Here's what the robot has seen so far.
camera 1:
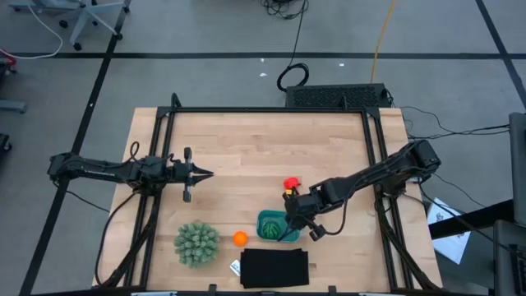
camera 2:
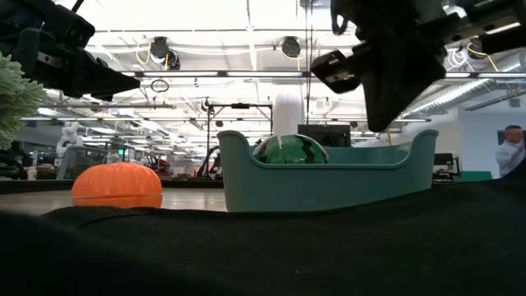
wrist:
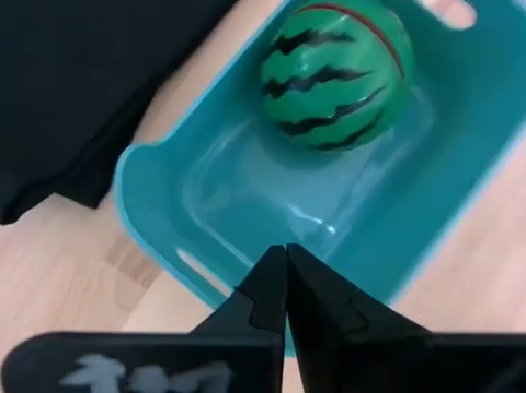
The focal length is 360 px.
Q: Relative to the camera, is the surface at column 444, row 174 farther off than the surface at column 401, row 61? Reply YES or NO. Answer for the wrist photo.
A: YES.
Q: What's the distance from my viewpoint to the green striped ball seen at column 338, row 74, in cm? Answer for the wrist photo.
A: 12.5
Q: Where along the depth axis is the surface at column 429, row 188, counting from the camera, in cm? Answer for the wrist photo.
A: 15.4
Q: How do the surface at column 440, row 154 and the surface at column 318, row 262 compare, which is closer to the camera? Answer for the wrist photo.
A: surface at column 318, row 262
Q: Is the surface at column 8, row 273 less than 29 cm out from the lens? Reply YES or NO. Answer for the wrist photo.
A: YES.
